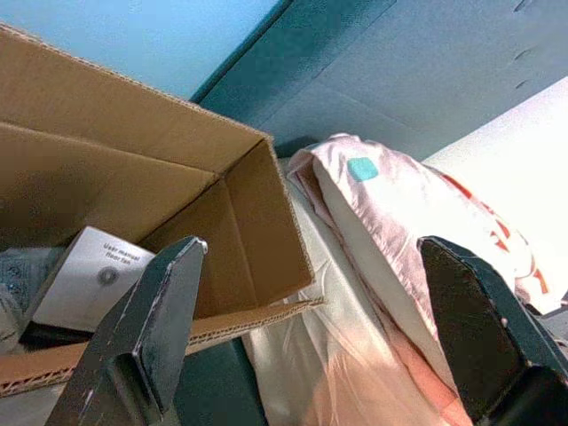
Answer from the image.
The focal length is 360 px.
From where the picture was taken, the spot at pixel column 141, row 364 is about 7 cm away.
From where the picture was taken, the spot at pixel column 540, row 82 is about 86 cm away.
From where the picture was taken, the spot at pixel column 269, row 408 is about 51 cm away.
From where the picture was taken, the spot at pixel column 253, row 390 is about 52 cm away.
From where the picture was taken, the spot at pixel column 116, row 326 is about 7 cm away.
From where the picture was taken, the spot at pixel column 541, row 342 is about 7 cm away.
